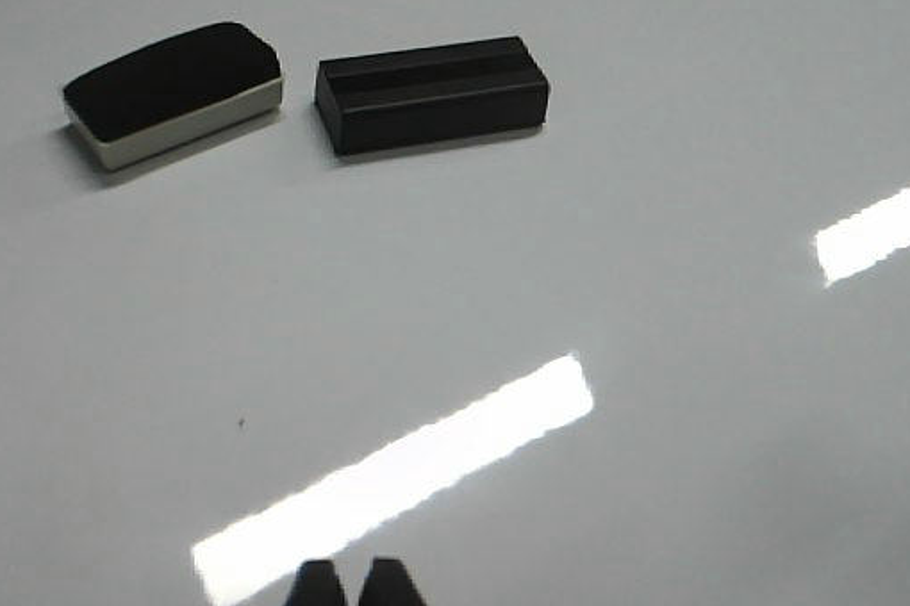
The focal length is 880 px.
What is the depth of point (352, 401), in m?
0.40
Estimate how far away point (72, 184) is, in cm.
47.0
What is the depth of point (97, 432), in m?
0.38
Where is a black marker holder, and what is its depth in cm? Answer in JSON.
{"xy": [432, 93], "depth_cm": 48.1}
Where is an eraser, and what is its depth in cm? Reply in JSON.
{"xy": [173, 93], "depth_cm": 47.4}
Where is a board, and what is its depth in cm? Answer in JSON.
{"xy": [582, 193], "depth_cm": 47.8}
